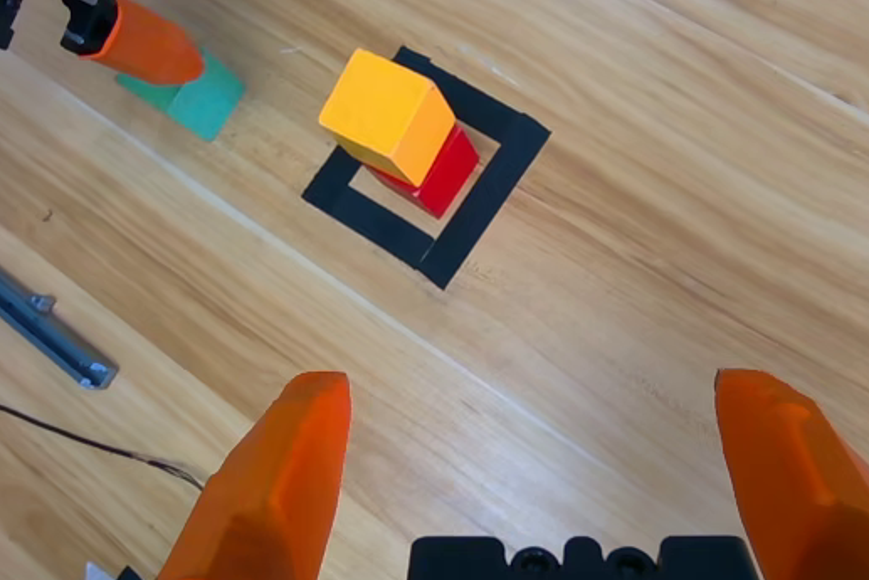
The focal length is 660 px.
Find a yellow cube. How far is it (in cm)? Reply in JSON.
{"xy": [385, 111], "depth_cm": 28.1}
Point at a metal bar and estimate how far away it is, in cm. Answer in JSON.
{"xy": [27, 310], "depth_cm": 38.3}
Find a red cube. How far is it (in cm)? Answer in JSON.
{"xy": [458, 158], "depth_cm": 33.2}
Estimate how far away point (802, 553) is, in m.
0.109
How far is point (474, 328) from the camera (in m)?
0.348
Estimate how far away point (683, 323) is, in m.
0.330
